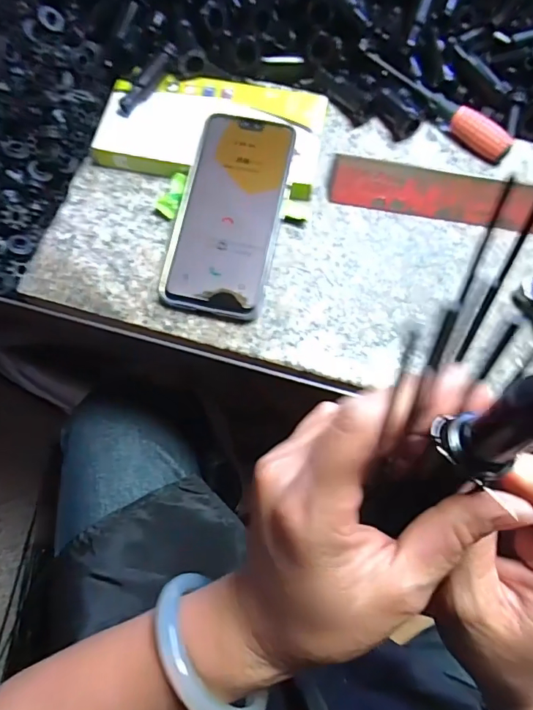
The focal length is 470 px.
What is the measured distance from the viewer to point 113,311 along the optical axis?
0.347 m

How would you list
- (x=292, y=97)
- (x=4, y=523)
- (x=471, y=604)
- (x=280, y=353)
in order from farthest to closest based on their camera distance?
(x=4, y=523) → (x=292, y=97) → (x=280, y=353) → (x=471, y=604)

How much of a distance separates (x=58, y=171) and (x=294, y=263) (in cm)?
21.0

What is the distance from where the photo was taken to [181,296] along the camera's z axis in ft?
1.114

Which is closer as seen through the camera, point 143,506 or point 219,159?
point 219,159

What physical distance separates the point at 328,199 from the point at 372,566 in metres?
0.298

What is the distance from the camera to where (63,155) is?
0.384 metres

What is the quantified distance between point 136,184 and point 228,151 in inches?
3.31

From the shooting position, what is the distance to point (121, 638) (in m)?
0.229

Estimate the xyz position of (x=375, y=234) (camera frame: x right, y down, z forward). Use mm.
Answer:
(87, -96, 374)

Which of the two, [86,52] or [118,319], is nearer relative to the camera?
[118,319]

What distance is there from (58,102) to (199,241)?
6.86 inches

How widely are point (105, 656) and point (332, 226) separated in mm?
317

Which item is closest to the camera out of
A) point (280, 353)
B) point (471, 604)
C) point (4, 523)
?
point (471, 604)

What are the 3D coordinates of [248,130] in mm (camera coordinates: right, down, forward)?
(-14, -174, 363)

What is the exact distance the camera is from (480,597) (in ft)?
0.612

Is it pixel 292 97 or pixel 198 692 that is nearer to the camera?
pixel 198 692

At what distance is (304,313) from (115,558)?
0.898 feet

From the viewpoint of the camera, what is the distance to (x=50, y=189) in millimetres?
384

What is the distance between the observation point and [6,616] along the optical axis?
972 millimetres

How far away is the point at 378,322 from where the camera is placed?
34.6 centimetres

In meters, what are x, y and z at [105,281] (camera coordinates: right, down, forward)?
(-0.121, -0.056, 0.354)

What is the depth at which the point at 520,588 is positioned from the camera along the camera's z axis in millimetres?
187
